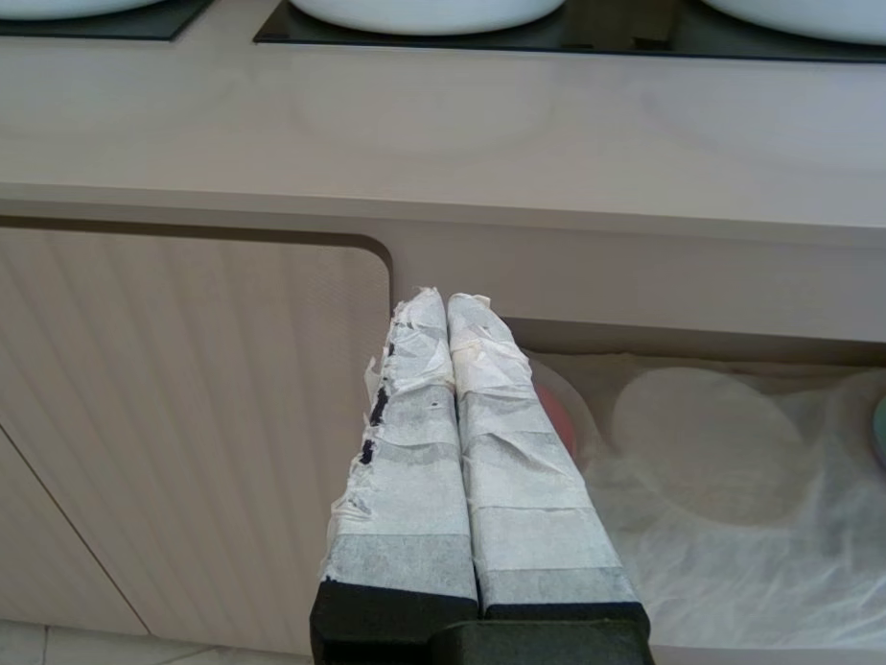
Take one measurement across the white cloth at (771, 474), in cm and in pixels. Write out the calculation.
Real size ≈ 39.5 cm
Opposite edges: (762, 649), (778, 364)
Size in the image = √((778 − 762)² + (649 − 364)²) = 285 px
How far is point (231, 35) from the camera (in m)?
0.63
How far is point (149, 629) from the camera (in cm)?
103.2
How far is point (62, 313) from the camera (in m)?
0.52
